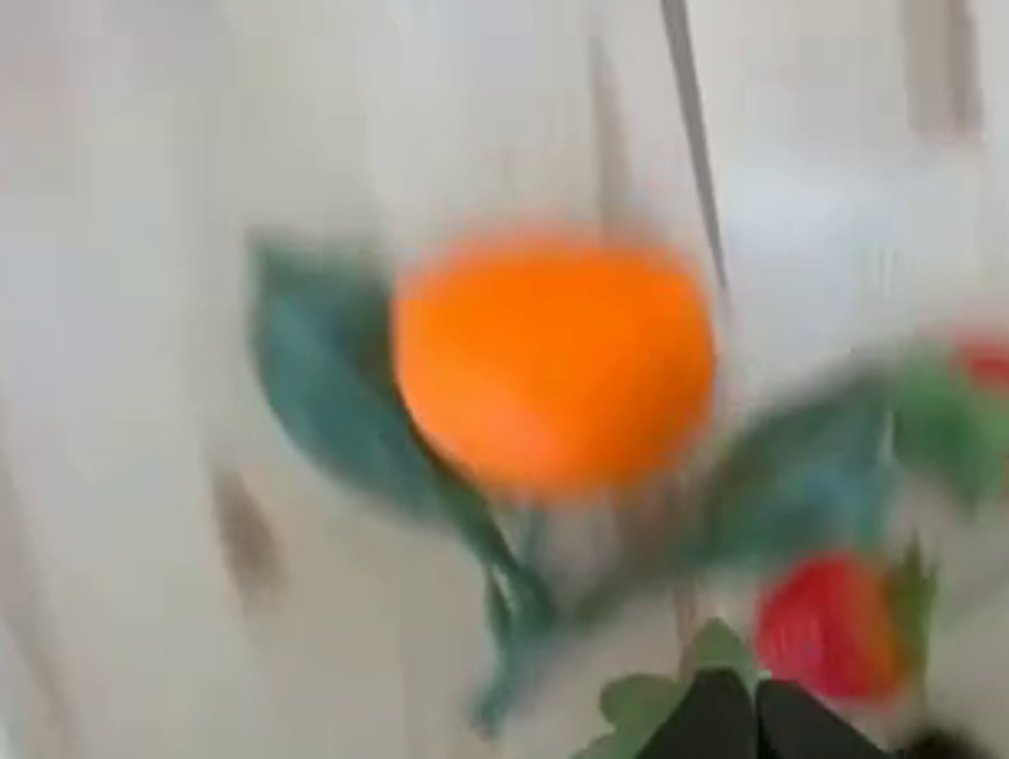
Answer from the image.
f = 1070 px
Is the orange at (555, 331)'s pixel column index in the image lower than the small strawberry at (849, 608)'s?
yes
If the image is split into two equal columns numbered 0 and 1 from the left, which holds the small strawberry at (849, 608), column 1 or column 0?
column 1
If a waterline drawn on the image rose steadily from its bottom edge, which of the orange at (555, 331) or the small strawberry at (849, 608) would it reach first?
the small strawberry
